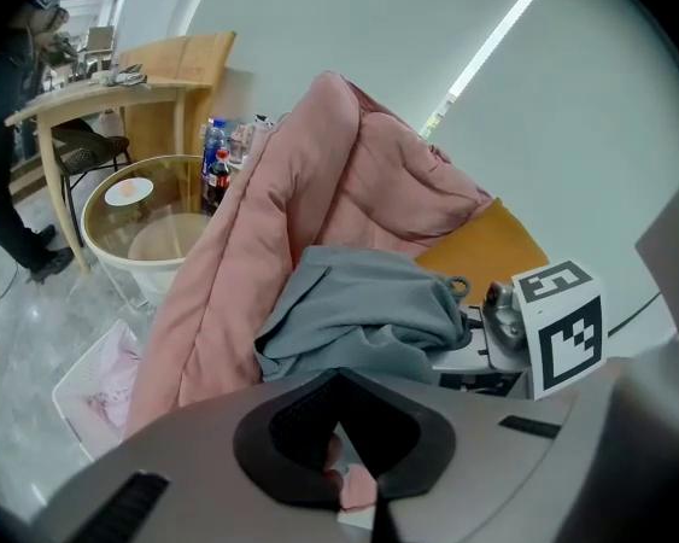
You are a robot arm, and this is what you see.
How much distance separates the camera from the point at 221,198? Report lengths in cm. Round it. Roughly 45cm.
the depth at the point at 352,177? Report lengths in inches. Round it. Maybe 14in.
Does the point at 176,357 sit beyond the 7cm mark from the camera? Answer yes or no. Yes.
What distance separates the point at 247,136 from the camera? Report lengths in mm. It's 635mm away.
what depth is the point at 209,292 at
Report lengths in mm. Maybe 164mm.
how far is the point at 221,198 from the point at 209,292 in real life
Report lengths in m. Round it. roughly 0.42m
